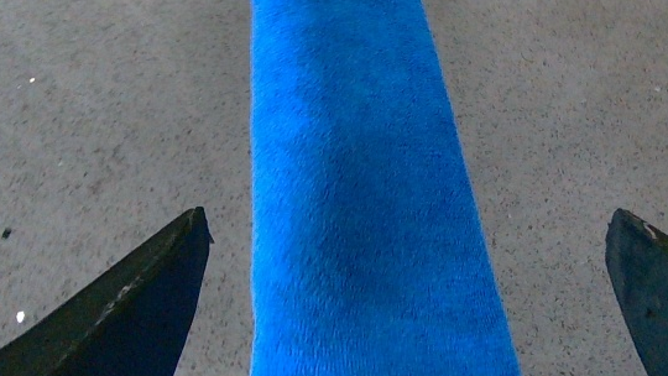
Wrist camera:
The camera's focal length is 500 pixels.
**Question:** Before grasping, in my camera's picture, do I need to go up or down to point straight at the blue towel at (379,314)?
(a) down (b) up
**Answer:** a

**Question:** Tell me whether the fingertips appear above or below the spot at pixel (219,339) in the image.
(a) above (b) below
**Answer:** a

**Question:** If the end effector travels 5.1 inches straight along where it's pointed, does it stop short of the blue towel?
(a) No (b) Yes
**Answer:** a

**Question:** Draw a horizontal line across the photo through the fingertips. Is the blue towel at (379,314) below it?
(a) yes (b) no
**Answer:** a

